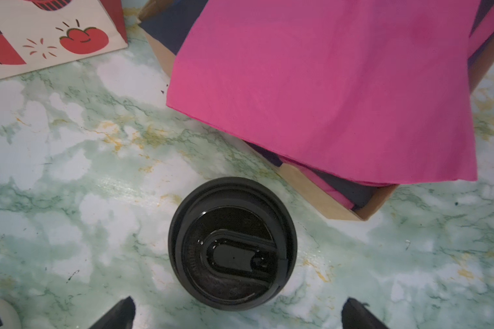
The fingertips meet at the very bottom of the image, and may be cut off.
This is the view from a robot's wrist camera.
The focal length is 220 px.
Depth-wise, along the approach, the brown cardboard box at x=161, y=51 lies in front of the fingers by 13 cm.
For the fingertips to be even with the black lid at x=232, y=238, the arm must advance 5 cm.
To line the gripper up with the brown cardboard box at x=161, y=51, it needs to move 5 cm to the left.
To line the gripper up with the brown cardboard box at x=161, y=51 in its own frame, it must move 10 cm up.
